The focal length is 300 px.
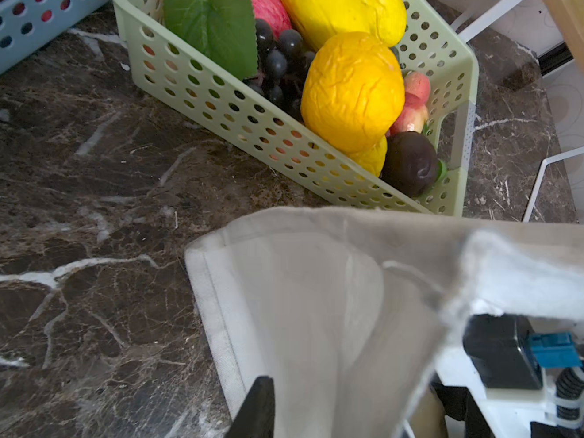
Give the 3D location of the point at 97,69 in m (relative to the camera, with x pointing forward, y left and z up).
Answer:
(0.237, 0.145, 0.105)

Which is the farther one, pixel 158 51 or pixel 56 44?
pixel 56 44

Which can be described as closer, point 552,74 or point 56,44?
point 56,44

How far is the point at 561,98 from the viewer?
2.019 feet

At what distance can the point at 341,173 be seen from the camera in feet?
0.76

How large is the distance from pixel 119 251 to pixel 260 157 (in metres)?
0.13

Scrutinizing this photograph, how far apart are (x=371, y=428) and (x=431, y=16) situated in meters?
0.36

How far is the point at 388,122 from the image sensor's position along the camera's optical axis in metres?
0.20

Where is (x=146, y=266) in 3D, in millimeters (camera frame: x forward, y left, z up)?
(223, 104, -32)

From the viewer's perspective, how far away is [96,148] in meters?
0.23

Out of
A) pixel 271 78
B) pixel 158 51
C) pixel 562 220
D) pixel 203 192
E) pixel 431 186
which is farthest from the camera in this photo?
pixel 562 220

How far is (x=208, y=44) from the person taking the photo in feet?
0.66

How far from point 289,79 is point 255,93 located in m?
0.05

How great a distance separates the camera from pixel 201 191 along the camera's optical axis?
0.25 metres

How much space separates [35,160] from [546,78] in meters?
0.90

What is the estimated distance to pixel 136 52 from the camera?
201 mm

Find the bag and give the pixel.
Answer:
(306, 303)

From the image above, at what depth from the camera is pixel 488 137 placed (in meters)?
0.45
